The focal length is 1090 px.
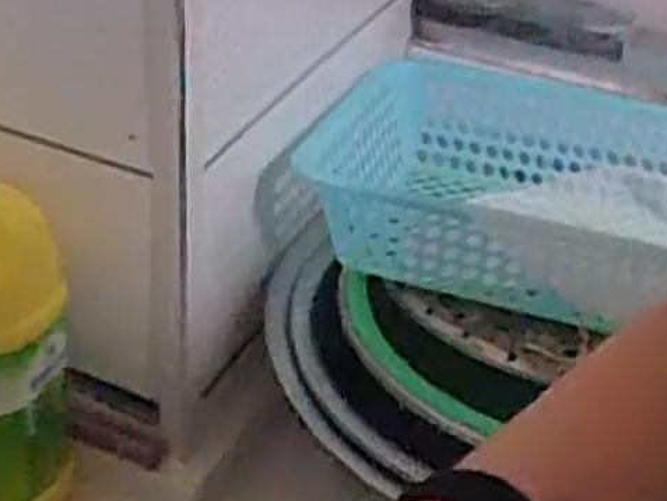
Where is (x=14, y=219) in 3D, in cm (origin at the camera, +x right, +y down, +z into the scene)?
(-16.2, -1.6, 56.2)

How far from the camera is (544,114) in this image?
0.751 meters

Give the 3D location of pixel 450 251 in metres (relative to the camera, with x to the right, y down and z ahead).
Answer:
(0.064, 0.000, 0.594)

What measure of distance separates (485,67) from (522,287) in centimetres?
24.1

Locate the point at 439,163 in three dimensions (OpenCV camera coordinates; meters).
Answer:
(0.074, -0.061, 0.752)

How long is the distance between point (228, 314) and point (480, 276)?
158 mm

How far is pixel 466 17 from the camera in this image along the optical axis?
0.787 m

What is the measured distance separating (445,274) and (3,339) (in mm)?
236

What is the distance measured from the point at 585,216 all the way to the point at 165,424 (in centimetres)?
30.2

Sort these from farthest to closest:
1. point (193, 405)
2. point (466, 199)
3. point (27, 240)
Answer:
1. point (466, 199)
2. point (193, 405)
3. point (27, 240)

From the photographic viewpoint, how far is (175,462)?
64.8 cm

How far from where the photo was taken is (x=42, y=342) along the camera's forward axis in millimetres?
573

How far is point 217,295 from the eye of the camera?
0.650 metres

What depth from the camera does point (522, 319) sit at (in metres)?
0.611

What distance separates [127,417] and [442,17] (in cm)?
36.3

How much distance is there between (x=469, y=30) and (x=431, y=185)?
13.5 centimetres

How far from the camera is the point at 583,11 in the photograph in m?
0.777

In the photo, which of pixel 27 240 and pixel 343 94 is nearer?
pixel 27 240

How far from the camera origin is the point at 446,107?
759 millimetres

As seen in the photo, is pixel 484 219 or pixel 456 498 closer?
pixel 456 498

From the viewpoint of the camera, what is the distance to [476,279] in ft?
1.987

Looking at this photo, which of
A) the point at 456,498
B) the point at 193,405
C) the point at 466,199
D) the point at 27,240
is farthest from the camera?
the point at 466,199

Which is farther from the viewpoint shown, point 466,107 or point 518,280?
point 466,107
